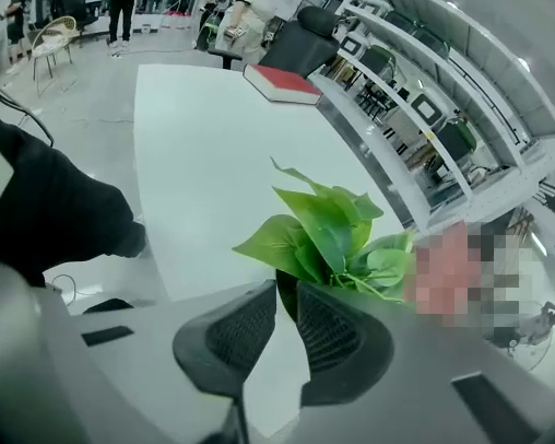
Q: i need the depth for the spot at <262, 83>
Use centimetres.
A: About 40.2 centimetres
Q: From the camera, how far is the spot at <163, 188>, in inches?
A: About 7.9 inches
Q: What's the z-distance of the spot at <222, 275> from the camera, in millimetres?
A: About 199 millimetres
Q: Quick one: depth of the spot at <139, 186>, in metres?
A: About 0.185 metres
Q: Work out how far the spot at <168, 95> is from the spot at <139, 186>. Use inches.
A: About 9.8 inches
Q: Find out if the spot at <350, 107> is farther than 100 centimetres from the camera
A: Yes
